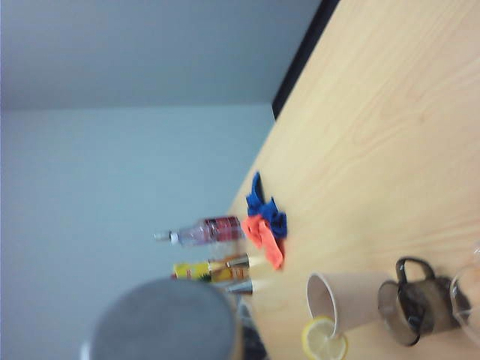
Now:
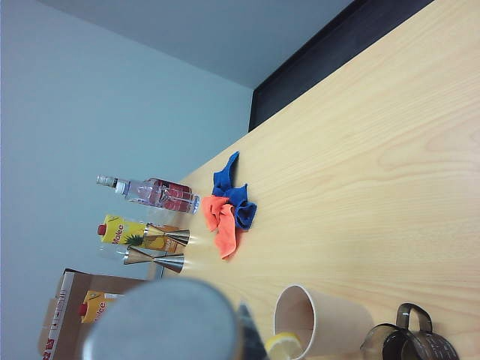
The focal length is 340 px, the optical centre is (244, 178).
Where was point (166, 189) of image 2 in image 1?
[214, 225]
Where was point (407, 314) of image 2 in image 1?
[402, 268]
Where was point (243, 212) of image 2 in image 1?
[276, 223]
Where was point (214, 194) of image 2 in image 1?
[249, 216]
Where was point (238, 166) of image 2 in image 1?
[262, 184]
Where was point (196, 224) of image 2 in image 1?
[250, 246]
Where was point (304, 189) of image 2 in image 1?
[313, 185]
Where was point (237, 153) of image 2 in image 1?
[257, 172]
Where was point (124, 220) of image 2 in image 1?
[190, 265]
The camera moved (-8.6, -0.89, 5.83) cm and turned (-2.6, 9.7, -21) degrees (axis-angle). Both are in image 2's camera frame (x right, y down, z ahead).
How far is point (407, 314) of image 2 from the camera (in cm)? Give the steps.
In image 1: (402, 268)
Lens distortion: small
Corrected for the turn = (402, 268) rotated by (2.6, -9.7, 21) degrees = (300, 285)
Shift in x = 300 − 407 = -107 px
Pixels from centre = 300 − 244 = 56 px
Depth = (focal length × move right − pixels from centre × move ahead) ÷ shift = (340 × (-8.6) − 56 × 5.83) ÷ (-107) = (-2924 − 326.48) ÷ (-107) = -3250.48 ÷ (-107) = 30.4 cm
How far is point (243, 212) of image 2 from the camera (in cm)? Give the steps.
In image 1: (276, 223)
Lens distortion: small
Corrected for the turn = (276, 223) rotated by (2.6, -9.7, 21) degrees = (204, 206)
Shift in x = 204 − 243 = -39 px
Pixels from centre = 204 − 244 = -40 px
Depth = (focal length × move right − pixels from centre × move ahead) ÷ shift = (340 × (-8.6) − (-40) × 5.83) ÷ (-39) = (-2924 − (-233.2)) ÷ (-39) = -2690.8 ÷ (-39) = 69.0 cm
